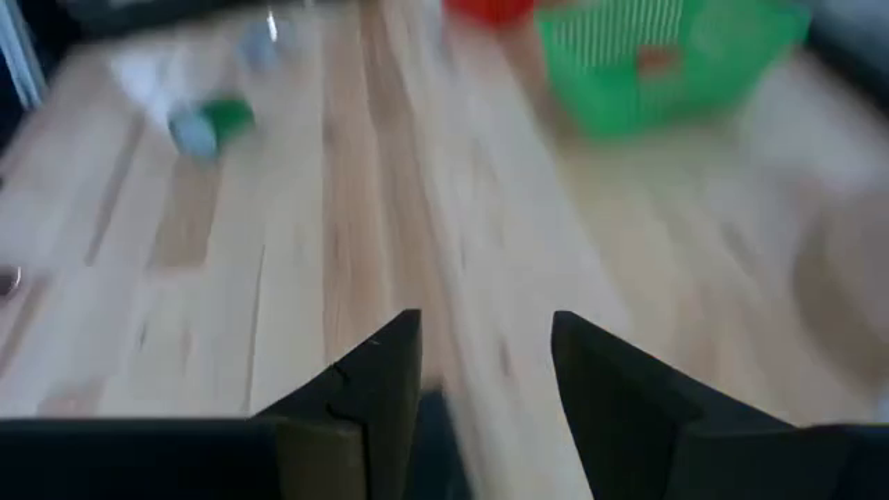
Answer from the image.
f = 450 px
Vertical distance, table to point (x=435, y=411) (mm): 15
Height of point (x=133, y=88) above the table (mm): 0
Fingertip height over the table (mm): 140
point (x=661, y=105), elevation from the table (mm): 27
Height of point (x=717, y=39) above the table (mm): 24
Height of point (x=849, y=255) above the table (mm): 32
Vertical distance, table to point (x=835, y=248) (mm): 32
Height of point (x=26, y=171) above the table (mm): 0
